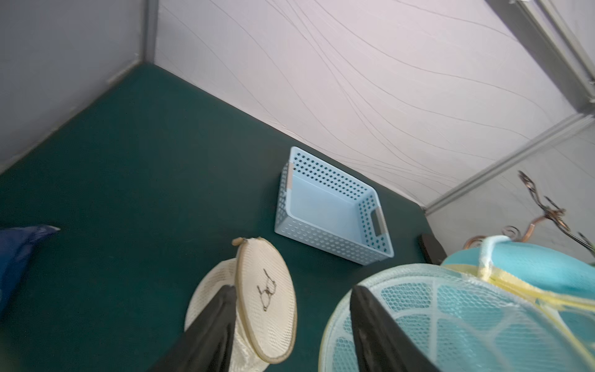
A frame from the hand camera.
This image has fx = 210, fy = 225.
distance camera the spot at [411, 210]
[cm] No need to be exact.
The depth is 85 cm.
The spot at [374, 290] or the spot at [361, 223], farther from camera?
I'd go with the spot at [361, 223].
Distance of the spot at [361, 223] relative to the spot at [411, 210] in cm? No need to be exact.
They're about 37 cm apart.
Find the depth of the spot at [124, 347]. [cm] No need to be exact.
Its depth is about 26 cm.
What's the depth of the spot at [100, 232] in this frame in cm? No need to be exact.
Approximately 31 cm.
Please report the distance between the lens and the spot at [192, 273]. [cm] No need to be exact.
The depth is 34 cm.
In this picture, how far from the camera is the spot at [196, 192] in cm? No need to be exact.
42 cm from the camera.
